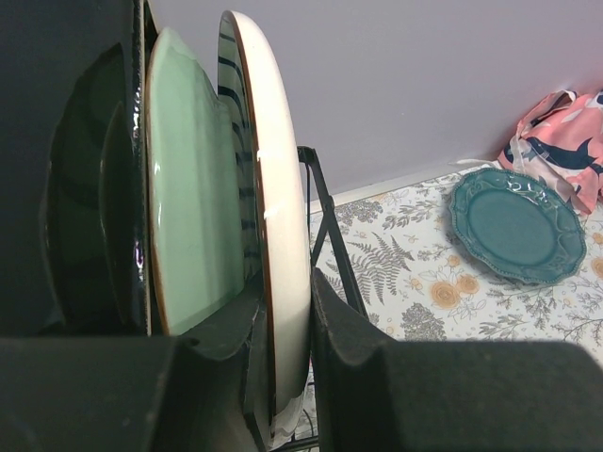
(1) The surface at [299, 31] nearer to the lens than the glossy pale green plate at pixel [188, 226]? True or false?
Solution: false
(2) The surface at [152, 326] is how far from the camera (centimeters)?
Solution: 9.7 centimeters.
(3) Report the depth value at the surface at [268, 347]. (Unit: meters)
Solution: Its depth is about 0.096 meters.
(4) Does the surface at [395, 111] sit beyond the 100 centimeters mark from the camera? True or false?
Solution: false
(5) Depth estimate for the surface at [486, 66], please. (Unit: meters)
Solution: Roughly 0.483 meters.
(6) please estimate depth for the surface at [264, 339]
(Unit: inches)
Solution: Around 3.4 inches.
